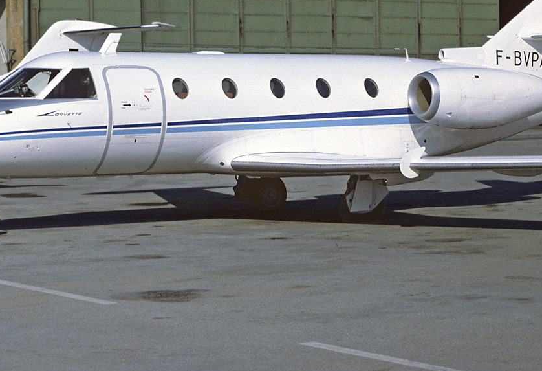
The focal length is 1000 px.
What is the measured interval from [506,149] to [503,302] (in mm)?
29732

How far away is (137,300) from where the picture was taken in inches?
401

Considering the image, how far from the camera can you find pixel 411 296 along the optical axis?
10.1 meters

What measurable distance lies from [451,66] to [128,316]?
440 inches

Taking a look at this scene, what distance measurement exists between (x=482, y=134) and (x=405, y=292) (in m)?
9.07

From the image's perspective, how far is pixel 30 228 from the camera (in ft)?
54.2

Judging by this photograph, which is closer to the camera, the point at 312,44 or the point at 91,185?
the point at 91,185

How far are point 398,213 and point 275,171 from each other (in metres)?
3.17

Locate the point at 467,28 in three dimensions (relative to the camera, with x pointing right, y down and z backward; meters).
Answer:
(10.64, -8.51, -53.50)

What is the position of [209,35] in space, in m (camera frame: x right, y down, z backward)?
(-3.04, -7.40, -49.29)

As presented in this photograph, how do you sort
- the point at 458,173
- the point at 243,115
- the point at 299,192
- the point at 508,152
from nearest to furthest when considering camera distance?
the point at 243,115
the point at 299,192
the point at 458,173
the point at 508,152

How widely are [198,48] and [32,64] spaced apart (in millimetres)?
33595

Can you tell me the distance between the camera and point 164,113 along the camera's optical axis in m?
16.4

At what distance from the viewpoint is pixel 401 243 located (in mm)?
14258

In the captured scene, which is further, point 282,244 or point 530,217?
point 530,217

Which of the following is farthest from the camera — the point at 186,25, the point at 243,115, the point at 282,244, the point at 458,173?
the point at 186,25

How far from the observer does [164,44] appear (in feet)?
160

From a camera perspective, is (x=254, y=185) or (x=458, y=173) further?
(x=458, y=173)

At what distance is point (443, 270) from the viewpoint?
11.7 m

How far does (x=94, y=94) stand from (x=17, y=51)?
31811 mm

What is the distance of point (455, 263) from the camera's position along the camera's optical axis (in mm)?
12229

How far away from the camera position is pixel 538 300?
9.67 metres

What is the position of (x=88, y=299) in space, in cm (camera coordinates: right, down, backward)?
(-184, 114, -1028)
